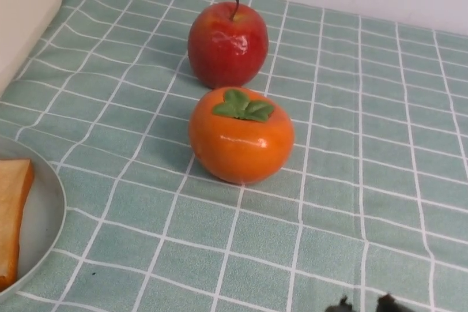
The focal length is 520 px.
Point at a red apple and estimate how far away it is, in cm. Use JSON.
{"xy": [229, 38], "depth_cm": 49.1}
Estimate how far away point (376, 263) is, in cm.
38.2
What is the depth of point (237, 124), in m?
0.399
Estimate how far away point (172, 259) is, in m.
0.371
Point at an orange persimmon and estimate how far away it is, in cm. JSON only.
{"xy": [242, 131], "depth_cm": 39.7}
